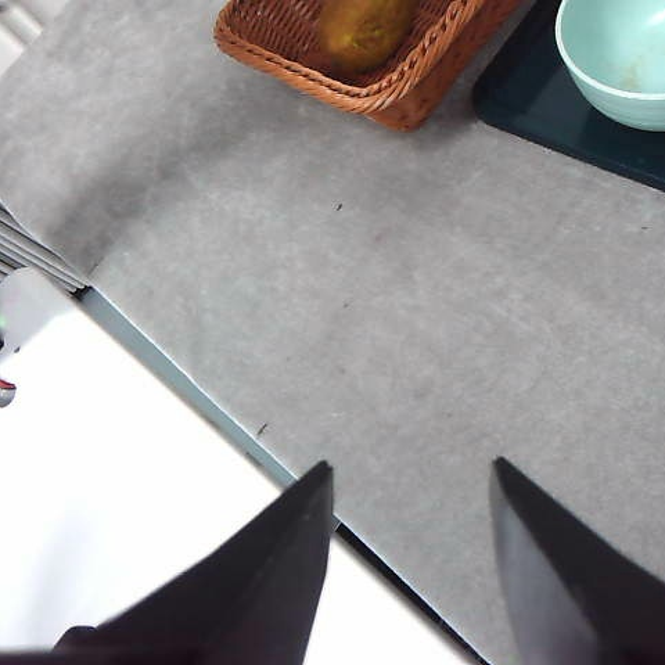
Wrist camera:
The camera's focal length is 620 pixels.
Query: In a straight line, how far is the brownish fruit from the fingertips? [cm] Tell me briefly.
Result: About 38.1 cm.
